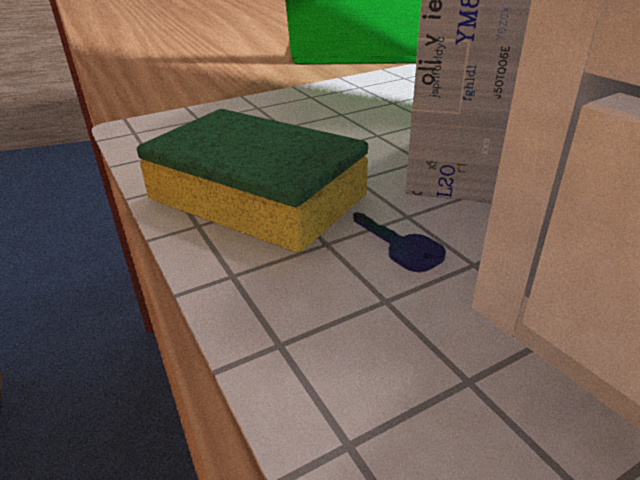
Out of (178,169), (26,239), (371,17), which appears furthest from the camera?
(26,239)

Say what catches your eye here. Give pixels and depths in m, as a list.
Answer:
- sponge (257, 175): 0.195 m

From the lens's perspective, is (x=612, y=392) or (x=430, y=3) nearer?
(x=612, y=392)

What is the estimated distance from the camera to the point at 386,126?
0.305 m

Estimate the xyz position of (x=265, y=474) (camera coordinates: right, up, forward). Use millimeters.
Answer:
(-13, -57, 123)

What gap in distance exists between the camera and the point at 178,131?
23.3 cm

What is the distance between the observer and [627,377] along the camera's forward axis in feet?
0.377

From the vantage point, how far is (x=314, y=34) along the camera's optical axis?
40.4 cm

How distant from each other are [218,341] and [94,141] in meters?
1.023

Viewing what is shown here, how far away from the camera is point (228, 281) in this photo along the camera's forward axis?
18.5cm

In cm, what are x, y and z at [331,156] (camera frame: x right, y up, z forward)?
(0.5, 3.4, 20.8)

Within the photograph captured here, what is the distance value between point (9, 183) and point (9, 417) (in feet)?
4.252

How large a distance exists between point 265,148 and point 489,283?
10.9cm

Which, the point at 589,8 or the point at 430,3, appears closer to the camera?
the point at 589,8

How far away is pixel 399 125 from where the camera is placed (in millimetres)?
306

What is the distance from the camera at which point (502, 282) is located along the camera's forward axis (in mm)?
155

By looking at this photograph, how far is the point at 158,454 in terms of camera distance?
41.84 inches
